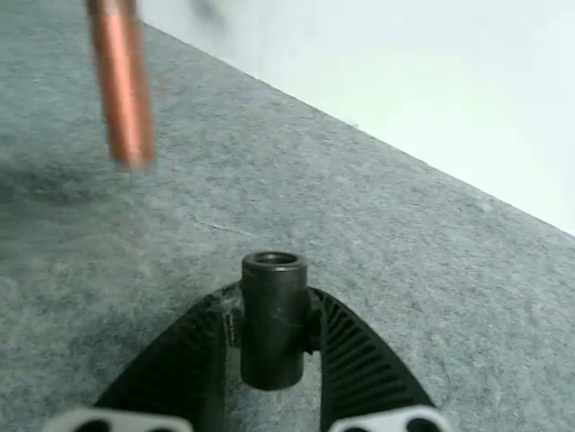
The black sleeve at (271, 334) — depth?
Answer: 4.4 in
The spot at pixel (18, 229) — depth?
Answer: 8.5 in
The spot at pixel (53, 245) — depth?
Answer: 8.4 in
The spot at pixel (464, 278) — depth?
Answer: 11.4 in
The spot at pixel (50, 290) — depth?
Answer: 7.6 in
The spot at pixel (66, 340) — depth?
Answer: 7.0 in
